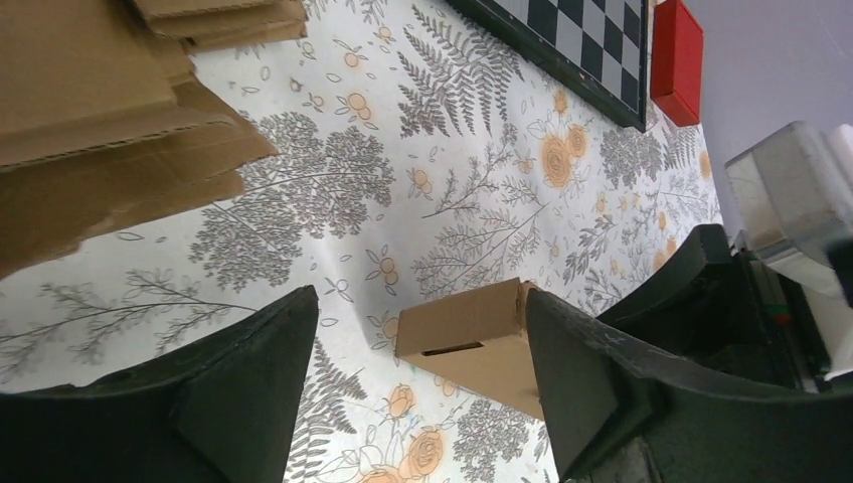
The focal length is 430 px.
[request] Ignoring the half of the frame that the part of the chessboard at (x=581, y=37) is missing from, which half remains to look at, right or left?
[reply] right
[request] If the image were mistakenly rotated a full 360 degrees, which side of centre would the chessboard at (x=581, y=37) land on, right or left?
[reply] right
